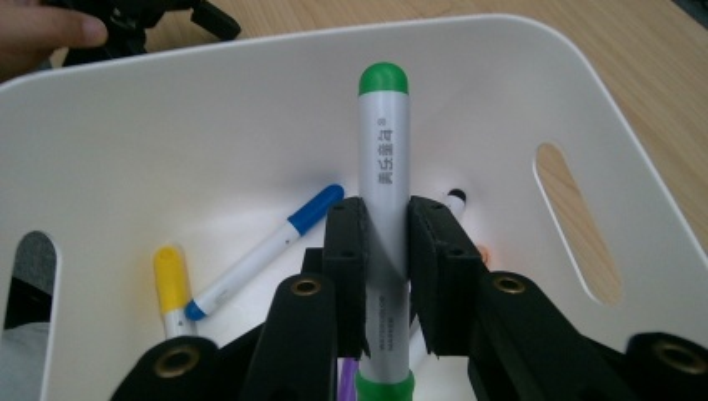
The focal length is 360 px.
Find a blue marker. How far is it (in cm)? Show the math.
Pixel: (219, 291)
Opposite edges: (189, 318), (340, 187)
Size in the image = √((340 - 189)² + (318 - 187)²) = 200 px
True size ≈ 13.4 cm
Depth = focal length · true size / size in the image = 360 · 13.4 / 200 = 24.1 cm
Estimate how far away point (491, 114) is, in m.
0.207
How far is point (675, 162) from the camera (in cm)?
30.6
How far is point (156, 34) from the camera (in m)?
0.341
